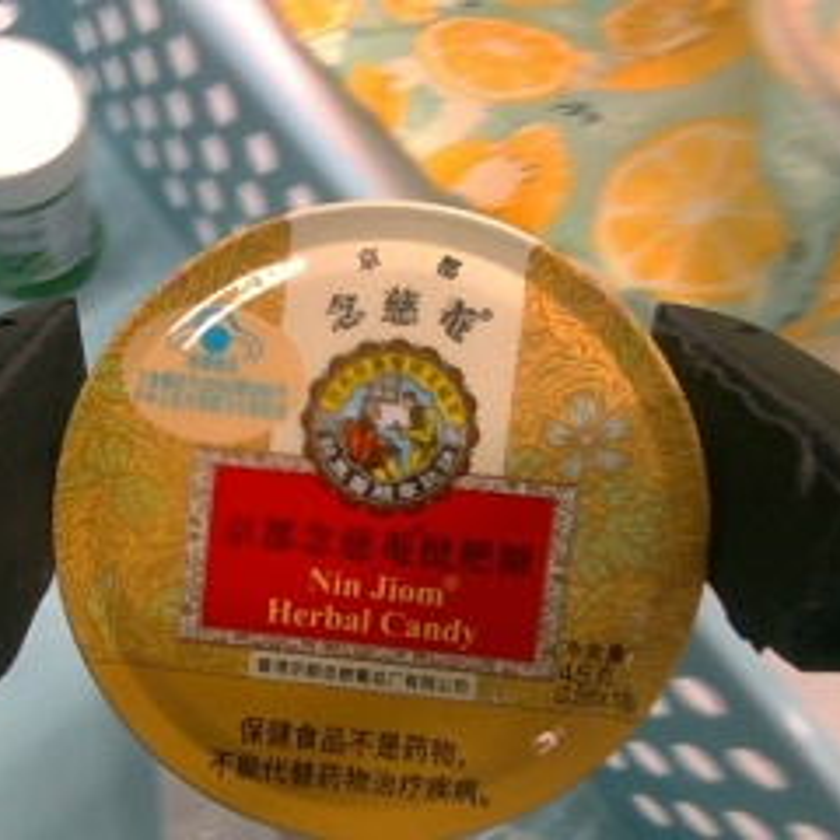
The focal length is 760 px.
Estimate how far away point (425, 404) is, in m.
0.072
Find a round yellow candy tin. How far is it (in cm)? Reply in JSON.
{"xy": [379, 495], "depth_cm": 7.3}
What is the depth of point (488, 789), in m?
0.075
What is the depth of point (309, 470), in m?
0.073
